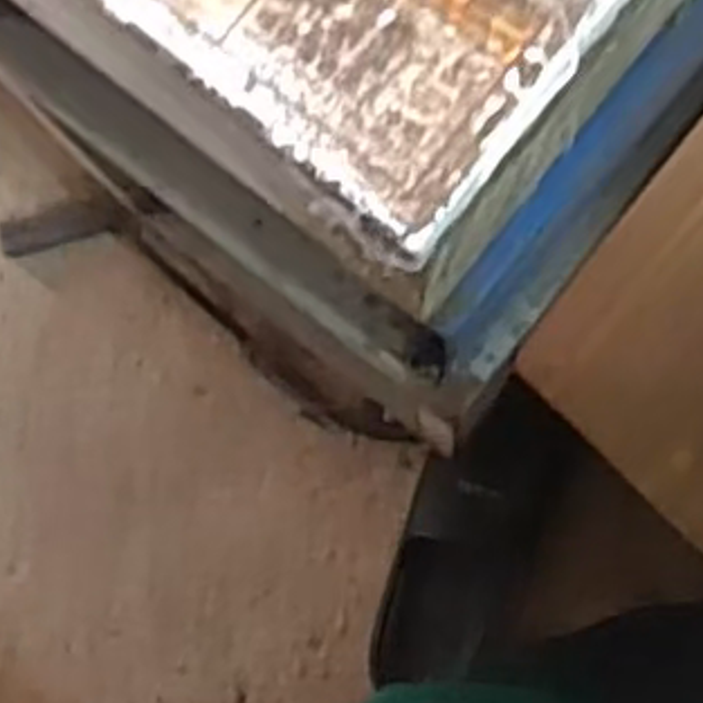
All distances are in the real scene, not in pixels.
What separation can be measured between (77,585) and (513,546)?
375 millimetres

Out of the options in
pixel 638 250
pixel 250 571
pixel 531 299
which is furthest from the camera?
pixel 250 571

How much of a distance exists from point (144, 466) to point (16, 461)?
0.370 feet

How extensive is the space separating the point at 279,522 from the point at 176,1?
35.22 inches

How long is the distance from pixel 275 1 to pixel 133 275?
906 millimetres

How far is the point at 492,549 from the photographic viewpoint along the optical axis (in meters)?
1.120

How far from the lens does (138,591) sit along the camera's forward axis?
3.910 ft

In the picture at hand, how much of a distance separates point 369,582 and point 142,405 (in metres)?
0.248

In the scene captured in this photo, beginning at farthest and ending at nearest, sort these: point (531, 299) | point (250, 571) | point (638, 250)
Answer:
point (250, 571), point (638, 250), point (531, 299)

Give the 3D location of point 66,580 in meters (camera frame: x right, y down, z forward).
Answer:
(-0.244, 0.197, 1.198)

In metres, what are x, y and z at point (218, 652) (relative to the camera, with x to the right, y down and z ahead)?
(-0.112, 0.256, 1.181)

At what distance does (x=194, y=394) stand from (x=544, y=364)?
12.82 inches

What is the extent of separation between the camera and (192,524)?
1.200 m

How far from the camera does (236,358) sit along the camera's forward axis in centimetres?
120.2

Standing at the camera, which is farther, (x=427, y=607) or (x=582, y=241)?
(x=427, y=607)

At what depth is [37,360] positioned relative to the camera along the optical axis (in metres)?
1.222

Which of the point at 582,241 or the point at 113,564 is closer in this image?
the point at 582,241

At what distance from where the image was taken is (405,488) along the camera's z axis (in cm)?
118.1

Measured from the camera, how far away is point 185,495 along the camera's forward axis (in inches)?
47.39

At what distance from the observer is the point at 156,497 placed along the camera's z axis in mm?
1203

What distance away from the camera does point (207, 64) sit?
0.327 meters

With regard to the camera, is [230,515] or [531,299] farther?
[230,515]

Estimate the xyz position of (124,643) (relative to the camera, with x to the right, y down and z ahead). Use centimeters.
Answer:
(-19.2, 24.8, 118.3)
